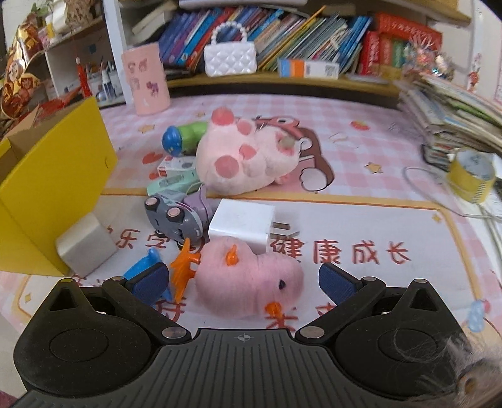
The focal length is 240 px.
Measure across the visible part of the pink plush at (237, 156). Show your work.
Real size ~ 9.5 cm
Opposite edges: (199, 142), (286, 175)
Size in the image = sqrt((286 - 199)**2 + (175 - 142)**2) = 93 px
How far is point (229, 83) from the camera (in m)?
0.53
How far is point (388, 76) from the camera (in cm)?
49.3
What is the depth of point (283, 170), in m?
0.23
